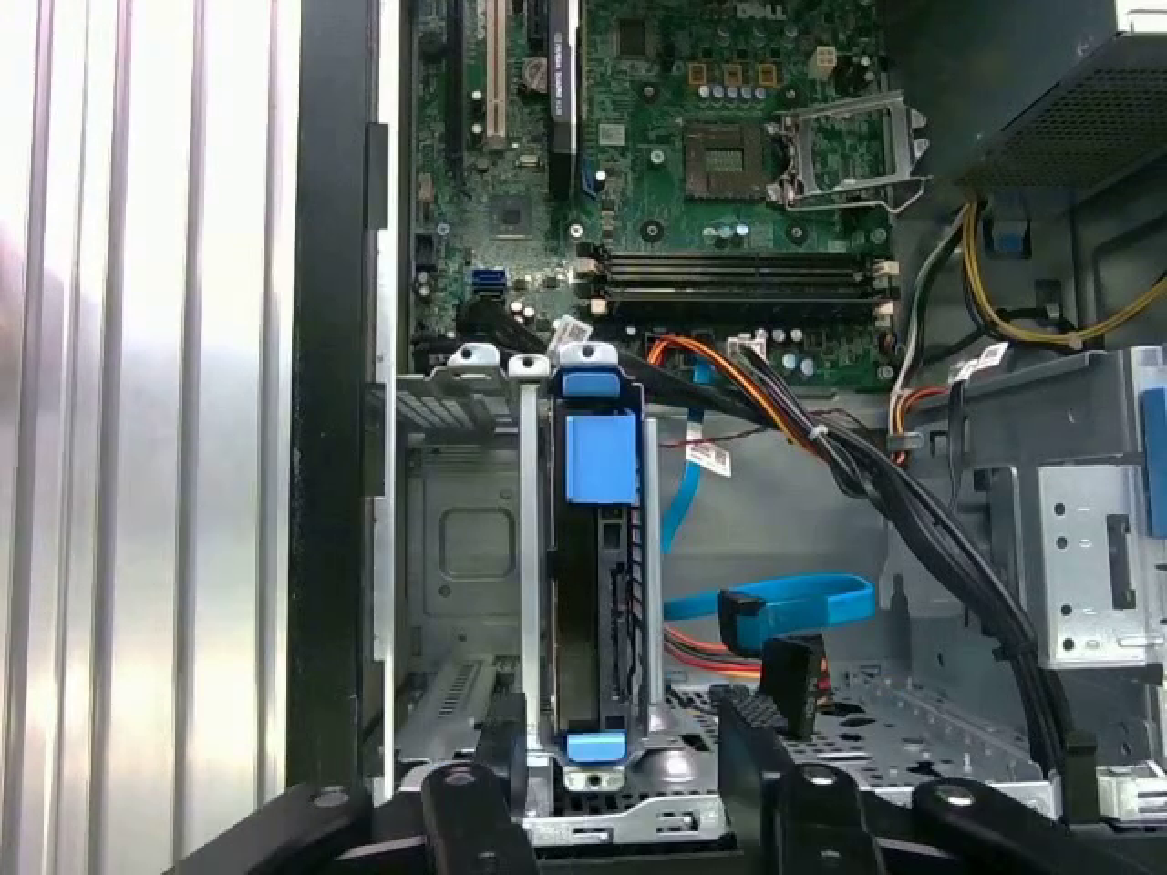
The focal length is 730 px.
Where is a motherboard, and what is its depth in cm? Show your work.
Location: (609, 186)
Opposite edges: (414, 195), (868, 195)
Span in pixels = 868 - 414 = 454 px
Real span ≈ 23.0 cm
Depth = focal length · real span / span in pixels = 730 · 23.0 / 454 = 37.0 cm
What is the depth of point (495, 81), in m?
0.358
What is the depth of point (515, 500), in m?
0.366
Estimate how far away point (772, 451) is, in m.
0.381
